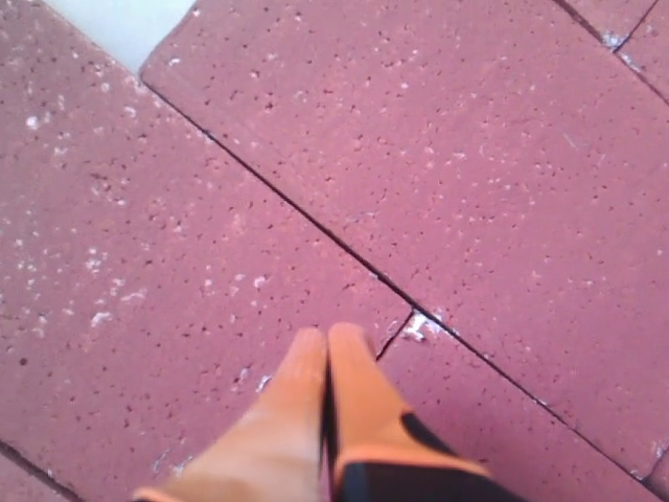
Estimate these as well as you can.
fingertip distance (the second-row brick near x=158, y=293) (mm):
78
